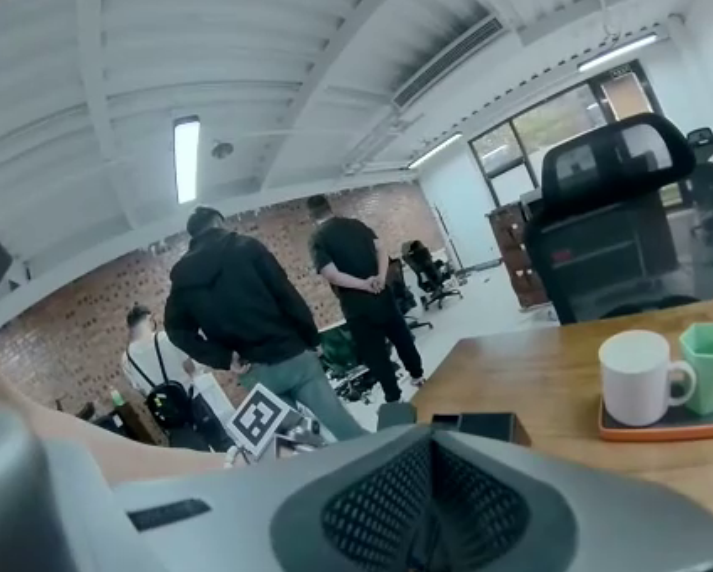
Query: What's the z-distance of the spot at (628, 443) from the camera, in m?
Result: Roughly 0.147 m from the viewpoint.
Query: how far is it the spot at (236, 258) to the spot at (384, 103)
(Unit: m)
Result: The distance is about 2.761 m.
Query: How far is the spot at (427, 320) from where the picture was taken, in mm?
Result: It's 3326 mm away.
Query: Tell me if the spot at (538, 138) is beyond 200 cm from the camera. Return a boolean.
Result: true
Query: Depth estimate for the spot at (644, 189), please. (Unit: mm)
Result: Maybe 291 mm.
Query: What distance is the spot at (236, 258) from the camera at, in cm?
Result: Roughly 109.8 cm from the viewpoint.
